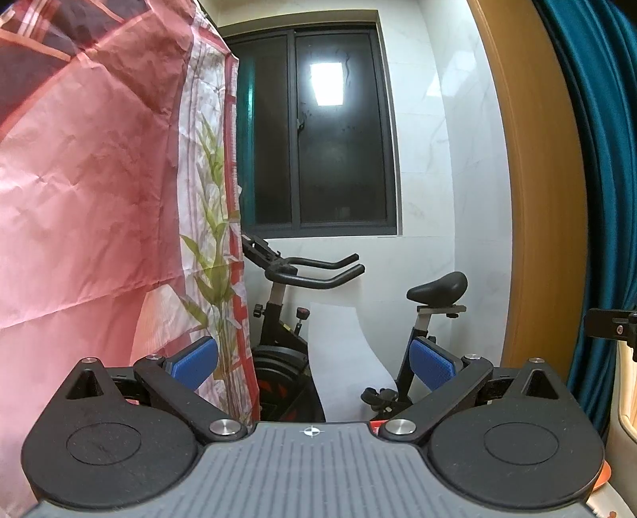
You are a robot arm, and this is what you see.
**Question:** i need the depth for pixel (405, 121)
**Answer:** About 124.9 cm.

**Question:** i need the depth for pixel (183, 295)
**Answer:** About 61.8 cm.

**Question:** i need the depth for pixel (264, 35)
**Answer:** About 138.5 cm.

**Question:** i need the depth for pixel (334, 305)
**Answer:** About 137.6 cm.

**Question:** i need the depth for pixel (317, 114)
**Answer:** About 143.5 cm.

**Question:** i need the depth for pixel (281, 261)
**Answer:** About 113.9 cm.

